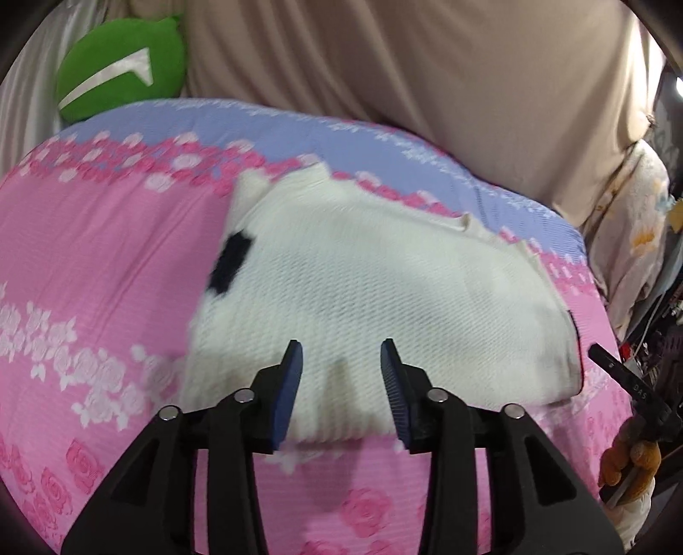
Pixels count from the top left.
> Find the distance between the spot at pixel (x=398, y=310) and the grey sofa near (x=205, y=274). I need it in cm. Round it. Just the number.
not visible
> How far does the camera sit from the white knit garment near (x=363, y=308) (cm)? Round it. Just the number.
18
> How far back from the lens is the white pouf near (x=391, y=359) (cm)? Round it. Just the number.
not found
